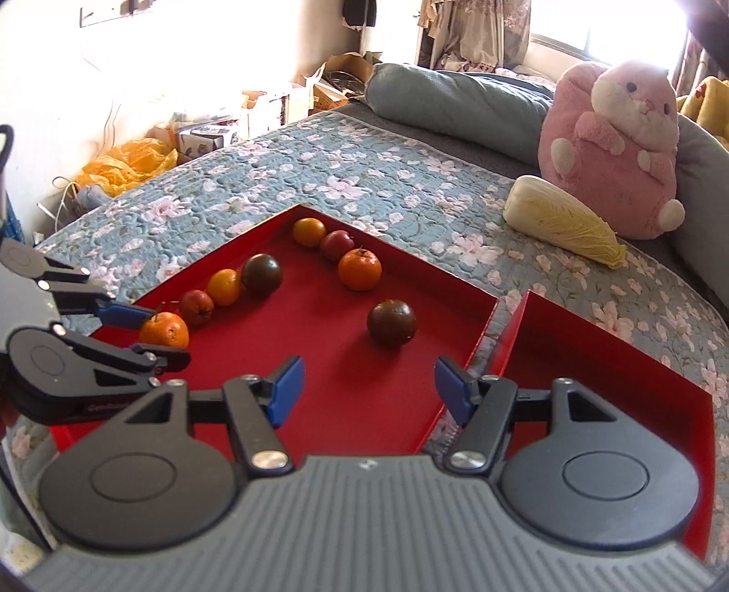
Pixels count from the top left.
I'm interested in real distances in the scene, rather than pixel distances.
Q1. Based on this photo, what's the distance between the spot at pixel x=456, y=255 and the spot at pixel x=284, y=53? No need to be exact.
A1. approximately 177 cm

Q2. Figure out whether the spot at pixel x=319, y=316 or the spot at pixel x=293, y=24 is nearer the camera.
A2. the spot at pixel x=319, y=316

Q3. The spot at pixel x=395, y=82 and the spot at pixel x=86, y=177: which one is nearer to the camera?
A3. the spot at pixel x=395, y=82

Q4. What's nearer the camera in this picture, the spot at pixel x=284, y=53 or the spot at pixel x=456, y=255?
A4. the spot at pixel x=456, y=255

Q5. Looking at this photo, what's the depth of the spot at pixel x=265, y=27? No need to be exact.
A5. approximately 132 cm

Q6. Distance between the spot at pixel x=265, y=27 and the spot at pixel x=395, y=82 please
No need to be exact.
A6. approximately 120 cm

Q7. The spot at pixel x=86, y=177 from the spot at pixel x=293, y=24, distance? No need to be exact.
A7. approximately 137 cm

